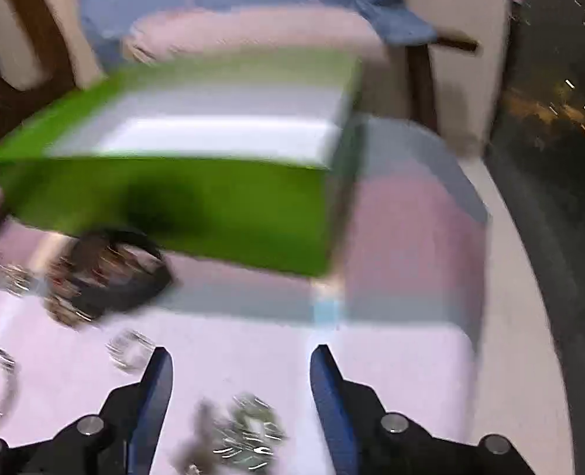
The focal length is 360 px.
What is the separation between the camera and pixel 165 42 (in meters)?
0.42

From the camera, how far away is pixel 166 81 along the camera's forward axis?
35.1 cm

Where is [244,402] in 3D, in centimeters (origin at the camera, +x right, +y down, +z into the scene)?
(-2.0, 7.3, 14.7)

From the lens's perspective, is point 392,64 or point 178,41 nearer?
point 178,41

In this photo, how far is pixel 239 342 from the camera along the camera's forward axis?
0.17m

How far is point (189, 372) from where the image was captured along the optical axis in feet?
0.52

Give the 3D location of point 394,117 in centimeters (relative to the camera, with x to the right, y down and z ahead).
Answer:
(34.1, -39.2, 110.7)

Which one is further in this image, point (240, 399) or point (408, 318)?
point (408, 318)

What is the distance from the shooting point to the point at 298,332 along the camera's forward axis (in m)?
0.17

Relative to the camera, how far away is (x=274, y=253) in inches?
7.67

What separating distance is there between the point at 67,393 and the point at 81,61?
1.37m

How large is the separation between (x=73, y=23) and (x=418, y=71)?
116.6cm

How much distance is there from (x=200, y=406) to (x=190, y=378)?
0.02m

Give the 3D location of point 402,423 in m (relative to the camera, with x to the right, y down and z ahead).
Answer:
(0.028, 0.044, 0.077)

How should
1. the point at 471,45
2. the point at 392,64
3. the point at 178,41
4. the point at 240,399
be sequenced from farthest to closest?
the point at 392,64
the point at 471,45
the point at 178,41
the point at 240,399

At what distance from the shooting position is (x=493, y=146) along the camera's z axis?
3.547ft

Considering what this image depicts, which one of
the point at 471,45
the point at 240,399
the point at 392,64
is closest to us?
the point at 240,399

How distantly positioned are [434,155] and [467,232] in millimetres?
92

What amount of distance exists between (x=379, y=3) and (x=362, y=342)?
98.4 centimetres

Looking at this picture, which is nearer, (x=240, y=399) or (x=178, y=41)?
(x=240, y=399)

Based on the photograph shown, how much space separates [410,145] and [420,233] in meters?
0.12

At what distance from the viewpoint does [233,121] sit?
0.35m

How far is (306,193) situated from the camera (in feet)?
0.53
